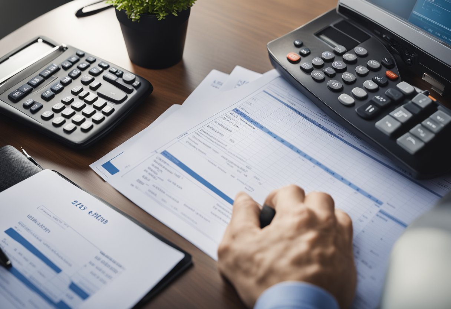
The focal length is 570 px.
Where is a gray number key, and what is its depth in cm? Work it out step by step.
Position in the image: (410, 143)
Endpoints: (398, 139), (422, 147)
Size in pixels = √((422 - 398)² + (147 - 139)²) = 25 px
True size ≈ 2.4 cm
Depth = focal length × true size / size in pixels = 570 × 2.4 / 25 = 54.7 cm
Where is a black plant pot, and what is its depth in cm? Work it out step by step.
Position in the image: (154, 39)
Endpoints: (124, 38), (184, 39)
Size in pixels = √((184 - 124)² + (39 - 38)²) = 60 px
True size ≈ 6.7 cm
Depth = focal length × true size / size in pixels = 570 × 6.7 / 60 = 63.6 cm
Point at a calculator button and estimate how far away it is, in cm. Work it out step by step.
Position in the image: (111, 93)
Endpoints: (98, 88), (125, 97)
Size in pixels = √((125 - 98)² + (97 - 88)²) = 28 px
True size ≈ 3.0 cm
Depth = focal length × true size / size in pixels = 570 × 3.0 / 28 = 61.1 cm
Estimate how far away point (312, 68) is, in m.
0.62
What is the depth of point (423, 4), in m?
0.58
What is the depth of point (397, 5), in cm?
60.9
